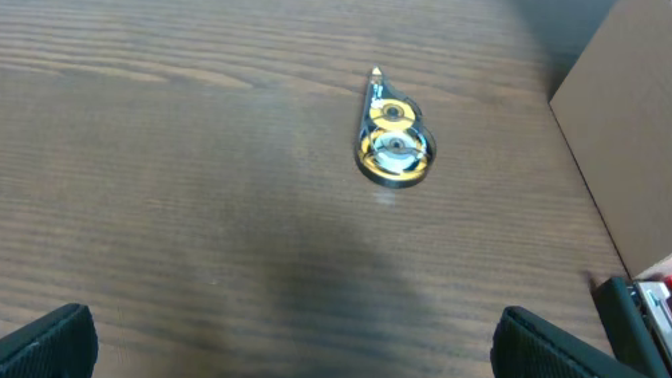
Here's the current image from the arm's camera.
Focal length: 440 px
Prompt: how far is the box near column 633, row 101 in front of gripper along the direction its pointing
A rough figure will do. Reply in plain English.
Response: The axial distance from the jaws to the box near column 633, row 101 is 15 cm.

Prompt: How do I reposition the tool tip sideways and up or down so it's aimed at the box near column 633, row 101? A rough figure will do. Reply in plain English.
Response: To aim the arm at the box near column 633, row 101, jog it 18 cm right and 1 cm up.

